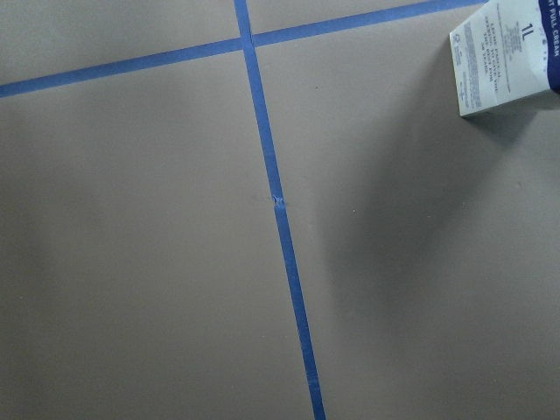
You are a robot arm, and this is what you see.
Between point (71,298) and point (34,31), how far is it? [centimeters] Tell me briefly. The distance from point (34,31) to point (71,298) is 22.5 centimeters.
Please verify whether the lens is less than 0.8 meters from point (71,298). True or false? True.
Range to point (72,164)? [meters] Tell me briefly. Seen from the camera, point (72,164) lies at a depth of 0.343 meters.
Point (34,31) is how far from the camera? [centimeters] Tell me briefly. From the viewpoint of this photo, point (34,31) is 33.1 centimeters away.
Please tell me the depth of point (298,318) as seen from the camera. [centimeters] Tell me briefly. Seen from the camera, point (298,318) lies at a depth of 35.9 centimeters.
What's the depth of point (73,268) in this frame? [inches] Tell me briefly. Point (73,268) lies at roughly 13.8 inches from the camera.
